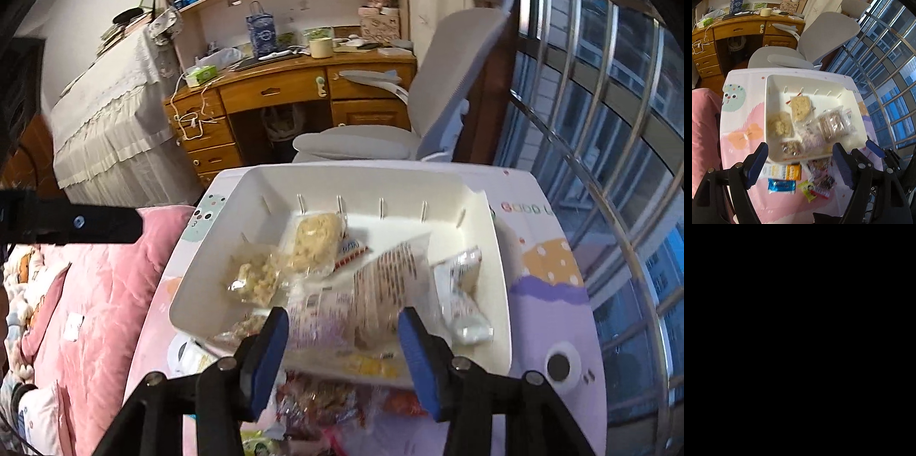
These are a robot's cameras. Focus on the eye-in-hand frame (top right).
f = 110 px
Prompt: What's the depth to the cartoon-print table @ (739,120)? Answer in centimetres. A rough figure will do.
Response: 29

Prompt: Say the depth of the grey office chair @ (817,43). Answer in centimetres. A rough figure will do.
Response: 58

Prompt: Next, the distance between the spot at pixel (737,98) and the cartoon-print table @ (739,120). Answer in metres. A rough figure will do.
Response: 0.09

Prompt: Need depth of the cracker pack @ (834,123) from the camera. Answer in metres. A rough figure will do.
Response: 0.32

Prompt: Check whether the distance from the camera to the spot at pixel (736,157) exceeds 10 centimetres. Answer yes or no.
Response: Yes.

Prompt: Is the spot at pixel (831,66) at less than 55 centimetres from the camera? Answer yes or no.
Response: No.

